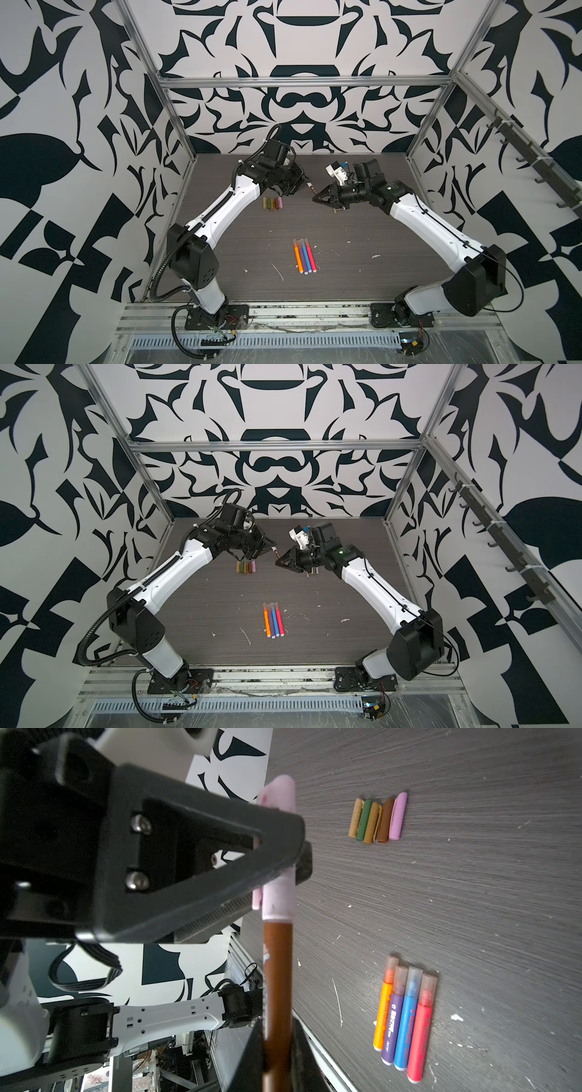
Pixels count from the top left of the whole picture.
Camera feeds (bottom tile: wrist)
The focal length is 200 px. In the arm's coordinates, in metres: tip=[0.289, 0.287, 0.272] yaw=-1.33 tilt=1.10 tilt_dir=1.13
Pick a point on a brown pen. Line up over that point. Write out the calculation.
Brown pen: at (277, 980)
Where the gripper would land: (463, 973)
Gap right in the image ≈ 0.016 m (measured in the arm's xy plane; from this camera angle, the point appears left of the landing spot)
Gap up in the image ≈ 0.024 m (measured in the arm's xy plane; from this camera angle, the point appears below the landing spot)
Image right, in the arm's axes = (cos(yaw), sin(yaw)) = (cos(-1.33), sin(-1.33)) = (0.238, -0.971)
Image up, in the arm's axes = (-sin(yaw), cos(yaw)) = (0.971, 0.238)
Move = gap right × image right + gap up × image up = 0.016 × (0.238, -0.971) + 0.024 × (0.971, 0.238) = (0.027, -0.010) m
Target = tip + move = (0.289, 0.287) + (0.027, -0.010) = (0.316, 0.277) m
Distance to move = √(0.027² + (-0.010)²) = 0.029 m
Lined up already (within 0.02 m)? 0.029 ≥ 0.02, so no
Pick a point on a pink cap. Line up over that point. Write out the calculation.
Pink cap: at (279, 899)
Where the gripper would land: (463, 973)
Gap right in the image ≈ 0.018 m (measured in the arm's xy plane; from this camera angle, the point appears left of the landing spot)
Gap up in the image ≈ 0.052 m
Image right, in the arm's axes = (cos(yaw), sin(yaw)) = (cos(-1.33), sin(-1.33)) = (0.238, -0.971)
Image up, in the arm's axes = (-sin(yaw), cos(yaw)) = (0.971, 0.238)
Move = gap right × image right + gap up × image up = 0.018 × (0.238, -0.971) + 0.052 × (0.971, 0.238) = (0.055, -0.005) m
Target = tip + move = (0.289, 0.287) + (0.055, -0.005) = (0.344, 0.282) m
Distance to move = √(0.055² + (-0.005)²) = 0.055 m
Lined up already (within 0.02 m)? 0.055 ≥ 0.02, so no
